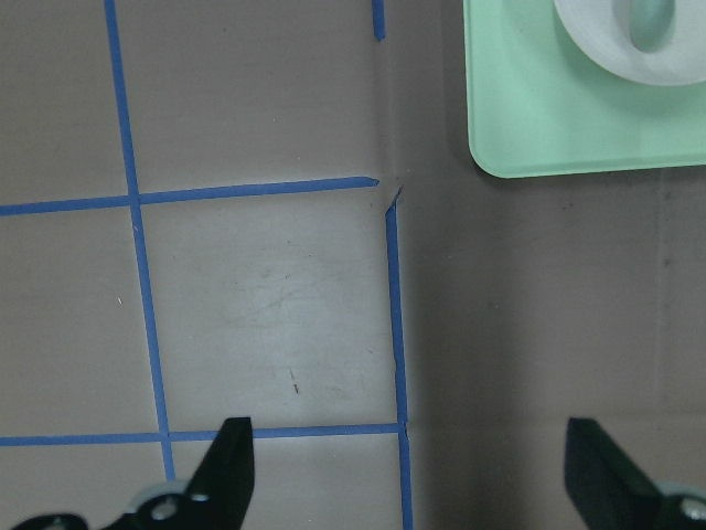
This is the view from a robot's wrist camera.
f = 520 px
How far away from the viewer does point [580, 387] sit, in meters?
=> 0.490 m
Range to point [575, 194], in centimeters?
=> 46.3 cm
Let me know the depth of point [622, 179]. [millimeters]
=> 458 mm
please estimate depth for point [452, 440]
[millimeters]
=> 507 mm
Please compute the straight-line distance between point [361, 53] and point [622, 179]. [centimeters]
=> 25.8 cm
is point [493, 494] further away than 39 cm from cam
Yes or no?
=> yes
